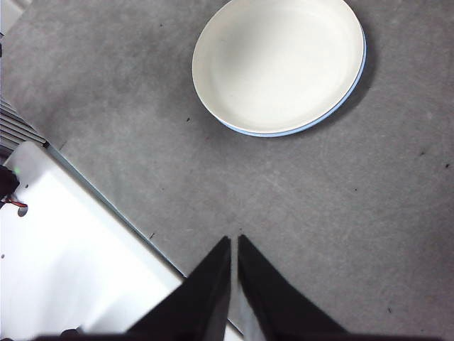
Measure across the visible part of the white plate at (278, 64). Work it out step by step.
Physical size ≈ 21.2 cm
Edge pixels: (192, 68), (362, 68)
Apparent size = 362 - 192 = 170 px
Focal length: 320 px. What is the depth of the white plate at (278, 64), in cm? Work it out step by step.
Depth = focal length * physical size / apparent size = 320 * 21.2 / 170 = 39.9 cm
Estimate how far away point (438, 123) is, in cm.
32.6
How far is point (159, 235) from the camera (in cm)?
38.9
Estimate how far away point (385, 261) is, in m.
0.304
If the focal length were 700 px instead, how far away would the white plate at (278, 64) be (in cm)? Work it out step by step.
Depth = focal length * physical size / apparent size = 700 * 21.2 / 170 = 87.3 cm
